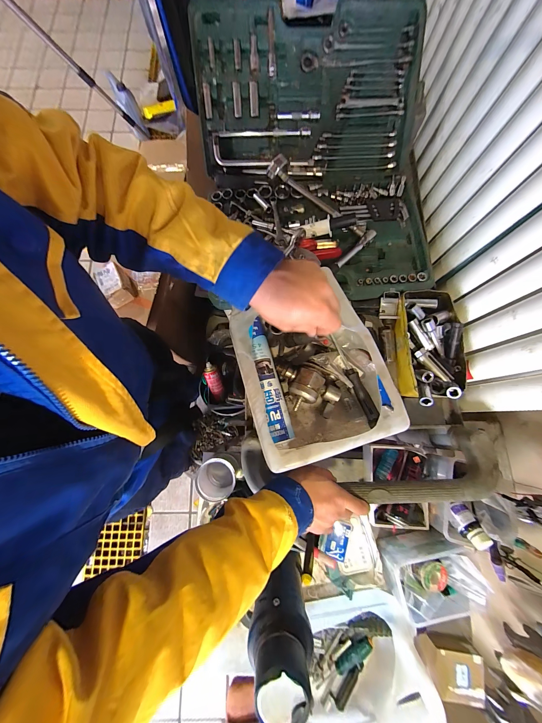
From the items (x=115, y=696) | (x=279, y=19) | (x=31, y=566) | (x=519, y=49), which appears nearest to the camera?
(x=31, y=566)

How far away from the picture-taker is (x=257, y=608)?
39.5cm

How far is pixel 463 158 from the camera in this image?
62.2cm

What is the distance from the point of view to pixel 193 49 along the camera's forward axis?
0.588 m

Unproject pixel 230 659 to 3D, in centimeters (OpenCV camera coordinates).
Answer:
(-8.5, 62.5, 53.5)

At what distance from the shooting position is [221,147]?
2.231 feet

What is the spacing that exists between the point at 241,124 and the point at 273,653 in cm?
102.7

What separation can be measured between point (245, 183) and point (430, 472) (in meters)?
0.847

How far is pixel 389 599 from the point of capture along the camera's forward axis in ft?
1.679

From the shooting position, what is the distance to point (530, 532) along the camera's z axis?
564 millimetres

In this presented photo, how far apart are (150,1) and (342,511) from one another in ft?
7.185

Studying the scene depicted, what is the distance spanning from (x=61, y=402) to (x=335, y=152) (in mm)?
837

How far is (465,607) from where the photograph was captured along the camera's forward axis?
0.470m

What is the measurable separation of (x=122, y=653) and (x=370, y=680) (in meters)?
0.637

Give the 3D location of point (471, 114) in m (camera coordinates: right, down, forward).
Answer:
(0.463, -0.568, 0.588)

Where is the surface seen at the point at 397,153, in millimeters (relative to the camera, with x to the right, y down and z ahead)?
(341, -562, 690)

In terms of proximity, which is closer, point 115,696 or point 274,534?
point 115,696

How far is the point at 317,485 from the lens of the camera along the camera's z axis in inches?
16.31

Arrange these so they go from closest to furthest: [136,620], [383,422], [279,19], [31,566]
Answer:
1. [31,566]
2. [136,620]
3. [383,422]
4. [279,19]

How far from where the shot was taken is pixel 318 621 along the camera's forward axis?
1.595 ft

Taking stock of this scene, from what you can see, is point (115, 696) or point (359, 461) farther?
point (359, 461)

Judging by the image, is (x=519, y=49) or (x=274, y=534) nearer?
(x=274, y=534)

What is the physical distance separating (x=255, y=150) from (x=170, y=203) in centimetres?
56.3
